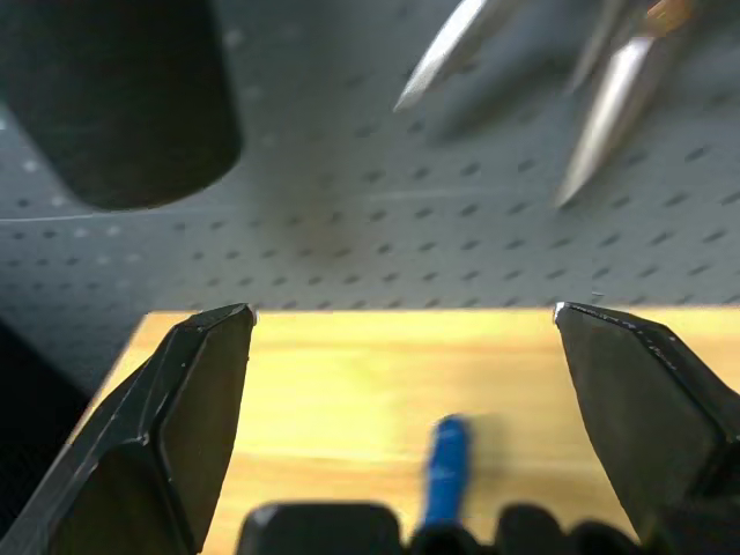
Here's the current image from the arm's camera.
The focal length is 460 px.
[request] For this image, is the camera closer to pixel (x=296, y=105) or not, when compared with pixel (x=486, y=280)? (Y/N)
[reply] Y.
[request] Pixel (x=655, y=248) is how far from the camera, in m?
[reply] About 0.233 m.
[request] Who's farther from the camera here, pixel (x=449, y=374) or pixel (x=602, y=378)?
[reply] Pixel (x=449, y=374).
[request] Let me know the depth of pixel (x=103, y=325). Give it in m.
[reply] About 0.376 m.
